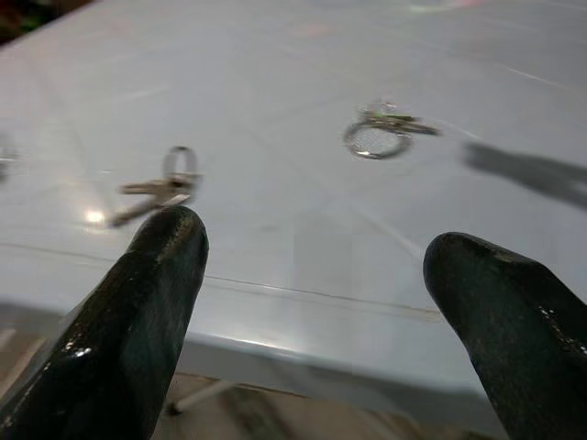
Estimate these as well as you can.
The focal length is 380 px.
Q: Tell me the distance from the viewpoint to the spot at pixel (523, 263). (Unit: centimetres) Number only.
A: 7.5
Q: Guess how far the spot at pixel (1, 308) is from the lens. (Unit: centimetres) Number only.
A: 19.7
Q: Guess how far the spot at pixel (395, 74) is from the lens. (Unit: centimetres) Number only.
A: 33.7
Q: What's the distance between the spot at pixel (523, 263) and the spot at pixel (191, 138) in centimetres? Number only.
A: 25.3
